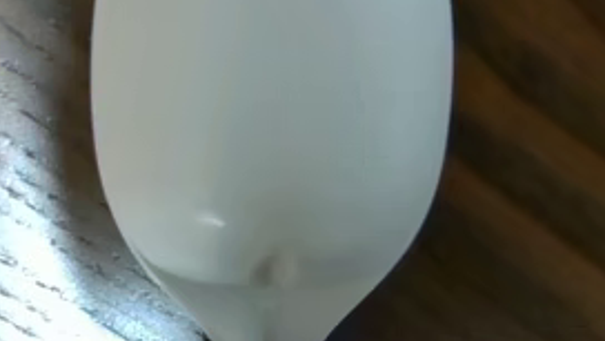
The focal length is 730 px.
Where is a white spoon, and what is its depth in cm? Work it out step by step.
Location: (272, 36)
Endpoints: (98, 156), (441, 156)
Apparent size = 441 − 98 = 343 px
True size ≈ 3.8 cm
Depth = focal length × true size ÷ apparent size = 730 × 3.8 ÷ 343 = 8.1 cm
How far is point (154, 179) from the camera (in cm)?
8.1
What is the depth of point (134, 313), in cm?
9.1
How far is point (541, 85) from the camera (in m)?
0.078
